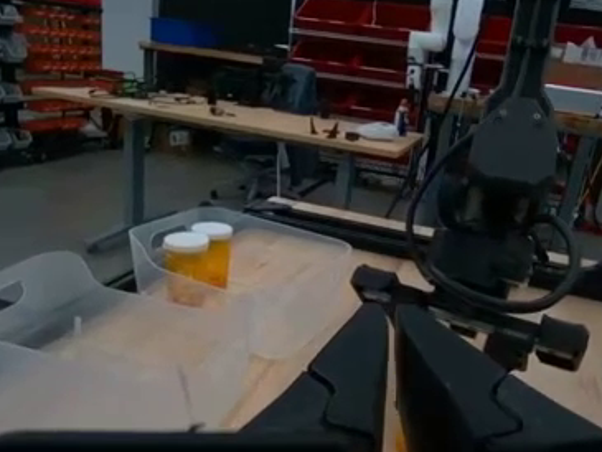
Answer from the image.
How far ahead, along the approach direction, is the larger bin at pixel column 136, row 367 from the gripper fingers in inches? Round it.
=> It's 7 in.
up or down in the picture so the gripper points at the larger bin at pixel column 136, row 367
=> Down from the camera's view.
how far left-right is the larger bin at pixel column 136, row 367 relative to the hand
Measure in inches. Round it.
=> That's 5 in left.
